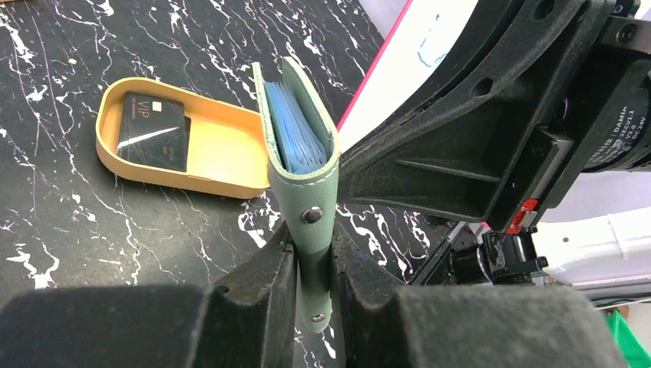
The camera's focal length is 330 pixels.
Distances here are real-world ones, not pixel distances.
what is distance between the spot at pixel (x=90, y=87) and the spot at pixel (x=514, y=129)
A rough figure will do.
39cm
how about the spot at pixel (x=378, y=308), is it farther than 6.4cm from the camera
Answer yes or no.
No
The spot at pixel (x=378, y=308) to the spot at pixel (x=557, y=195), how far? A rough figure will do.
14cm
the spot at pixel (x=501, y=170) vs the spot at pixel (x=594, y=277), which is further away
The spot at pixel (x=594, y=277)
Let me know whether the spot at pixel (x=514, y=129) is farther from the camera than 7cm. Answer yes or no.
Yes
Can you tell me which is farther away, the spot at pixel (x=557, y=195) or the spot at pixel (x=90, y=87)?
The spot at pixel (x=90, y=87)
